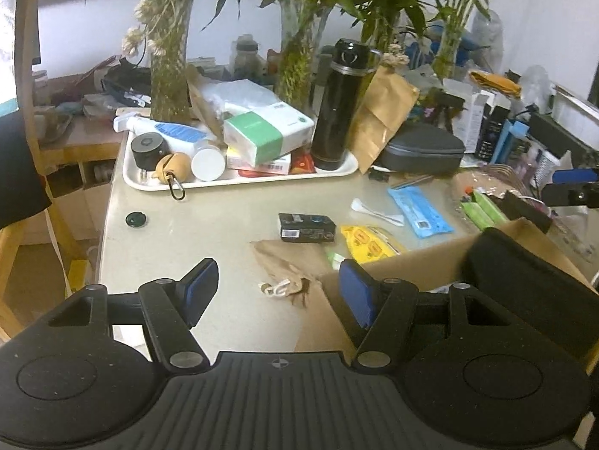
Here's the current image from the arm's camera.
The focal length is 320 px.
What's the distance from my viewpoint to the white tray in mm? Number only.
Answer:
471
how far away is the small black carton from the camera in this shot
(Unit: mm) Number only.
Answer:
395
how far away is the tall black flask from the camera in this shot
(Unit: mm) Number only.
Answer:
464
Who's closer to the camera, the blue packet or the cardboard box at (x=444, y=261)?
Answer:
cardboard box
